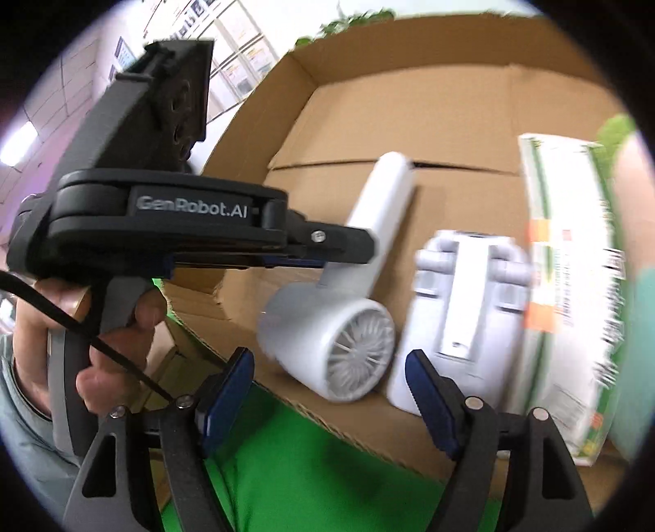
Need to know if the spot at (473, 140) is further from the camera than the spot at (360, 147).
No
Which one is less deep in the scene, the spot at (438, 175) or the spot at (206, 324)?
spot at (438, 175)
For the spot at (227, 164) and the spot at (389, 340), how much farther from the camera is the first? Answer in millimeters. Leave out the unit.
110
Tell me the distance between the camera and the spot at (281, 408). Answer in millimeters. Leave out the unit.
167
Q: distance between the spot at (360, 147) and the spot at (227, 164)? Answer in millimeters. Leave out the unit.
145
